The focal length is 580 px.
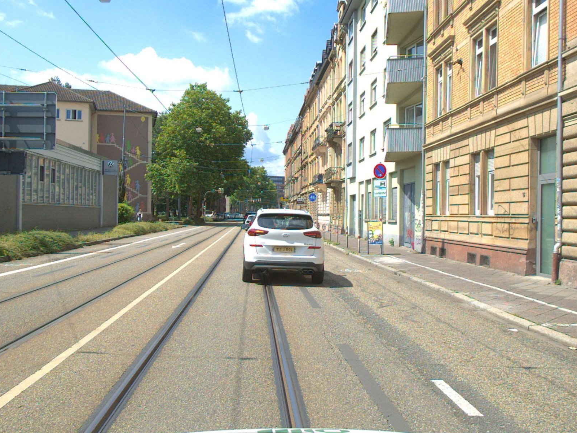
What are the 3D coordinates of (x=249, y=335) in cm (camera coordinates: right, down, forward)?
(-49, 142, 728)

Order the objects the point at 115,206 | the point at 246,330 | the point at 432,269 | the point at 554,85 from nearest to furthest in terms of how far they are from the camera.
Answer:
the point at 246,330 → the point at 554,85 → the point at 432,269 → the point at 115,206

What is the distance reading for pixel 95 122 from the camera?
74.8m

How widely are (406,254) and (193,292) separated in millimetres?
12965

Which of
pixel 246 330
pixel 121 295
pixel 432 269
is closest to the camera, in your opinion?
pixel 246 330

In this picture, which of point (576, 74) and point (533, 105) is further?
point (533, 105)

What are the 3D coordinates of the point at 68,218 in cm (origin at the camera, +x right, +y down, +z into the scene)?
(-1554, 16, 4073)

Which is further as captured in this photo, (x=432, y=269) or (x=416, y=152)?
(x=416, y=152)

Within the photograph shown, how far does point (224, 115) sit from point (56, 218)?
127 ft

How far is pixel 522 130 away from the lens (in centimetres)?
1548

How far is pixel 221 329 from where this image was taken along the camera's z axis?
764 cm

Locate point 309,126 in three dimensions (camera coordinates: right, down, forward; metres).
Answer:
(2.59, -10.69, 73.04)

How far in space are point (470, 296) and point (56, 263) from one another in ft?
38.8

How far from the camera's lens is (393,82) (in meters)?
24.2

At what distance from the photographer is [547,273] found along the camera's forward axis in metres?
14.6

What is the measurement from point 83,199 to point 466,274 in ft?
116

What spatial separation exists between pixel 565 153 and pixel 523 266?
3.22 m

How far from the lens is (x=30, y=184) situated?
34.0 meters

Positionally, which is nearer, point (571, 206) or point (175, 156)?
point (571, 206)

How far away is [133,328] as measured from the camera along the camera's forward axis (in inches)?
300

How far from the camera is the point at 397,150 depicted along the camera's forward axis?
24.2 metres

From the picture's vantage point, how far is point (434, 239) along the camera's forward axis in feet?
74.2

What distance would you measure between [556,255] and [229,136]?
2454 inches
